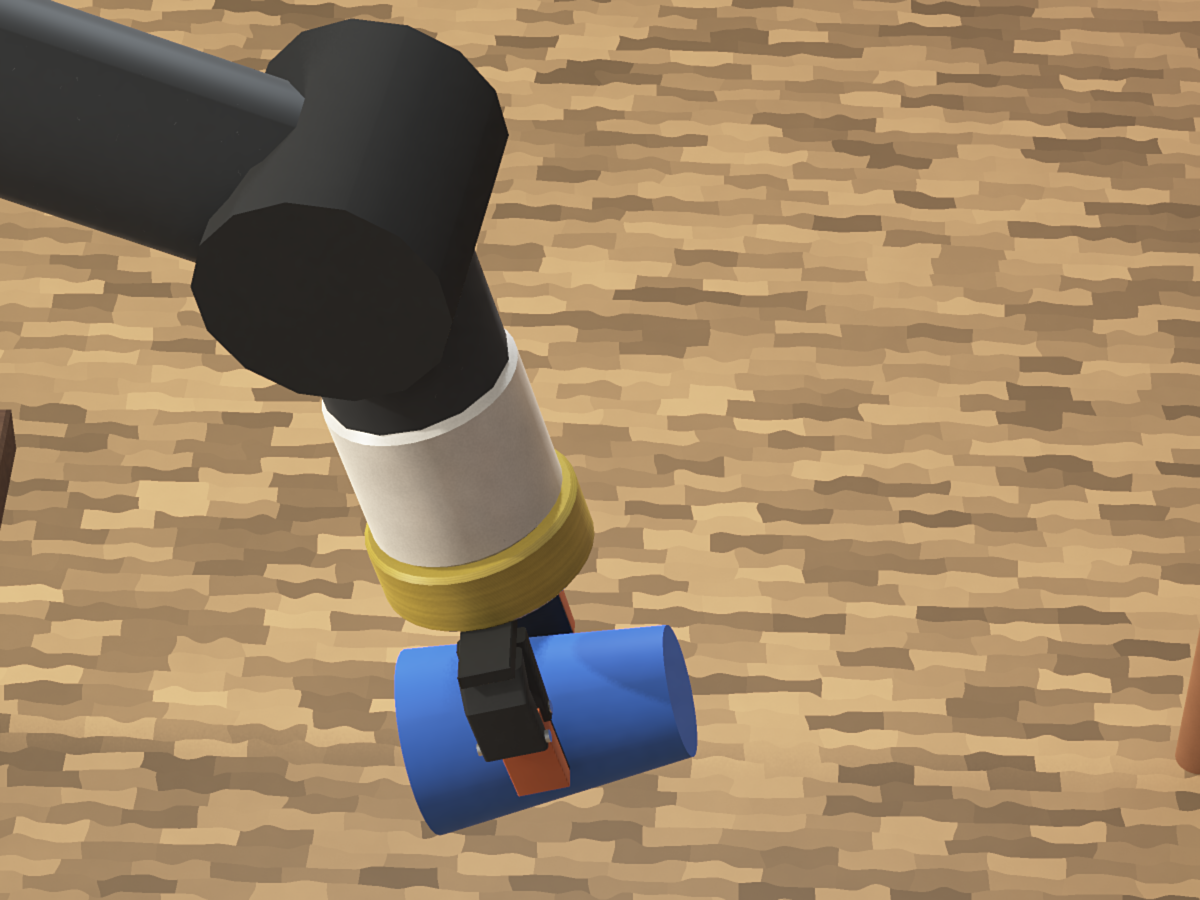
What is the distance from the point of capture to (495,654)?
4.289 ft

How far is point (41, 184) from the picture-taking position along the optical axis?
4.009 ft

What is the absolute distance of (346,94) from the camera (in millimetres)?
1232

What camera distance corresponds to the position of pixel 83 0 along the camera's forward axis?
2.946 meters

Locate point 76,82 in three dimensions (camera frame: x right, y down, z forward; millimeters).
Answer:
(-167, -117, 1212)

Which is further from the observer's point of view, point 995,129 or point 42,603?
point 995,129

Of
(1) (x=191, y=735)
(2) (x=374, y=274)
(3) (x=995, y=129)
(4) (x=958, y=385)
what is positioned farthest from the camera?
(3) (x=995, y=129)

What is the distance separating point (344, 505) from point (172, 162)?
1.363 metres

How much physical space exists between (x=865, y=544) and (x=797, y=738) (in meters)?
0.179

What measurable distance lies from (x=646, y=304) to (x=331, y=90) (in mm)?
1489

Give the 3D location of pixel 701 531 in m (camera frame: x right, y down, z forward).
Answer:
(0.068, 0.055, 2.562)

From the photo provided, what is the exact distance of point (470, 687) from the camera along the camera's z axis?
1311mm

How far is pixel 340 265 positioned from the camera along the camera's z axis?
1.210m

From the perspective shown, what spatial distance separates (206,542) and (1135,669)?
0.621m

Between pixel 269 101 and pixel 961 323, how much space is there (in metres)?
1.525

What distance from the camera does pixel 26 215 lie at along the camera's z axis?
2771 millimetres

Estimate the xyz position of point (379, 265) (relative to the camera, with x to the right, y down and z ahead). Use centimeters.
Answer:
(-7.0, -5.9, 120.7)

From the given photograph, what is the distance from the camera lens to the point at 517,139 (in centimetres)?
284.0

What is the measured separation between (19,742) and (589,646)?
111.3 cm

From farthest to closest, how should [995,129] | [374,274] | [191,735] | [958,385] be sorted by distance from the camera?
1. [995,129]
2. [958,385]
3. [191,735]
4. [374,274]

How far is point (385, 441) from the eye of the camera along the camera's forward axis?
50.19 inches

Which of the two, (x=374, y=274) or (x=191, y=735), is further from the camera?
(x=191, y=735)

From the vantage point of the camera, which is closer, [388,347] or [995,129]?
[388,347]
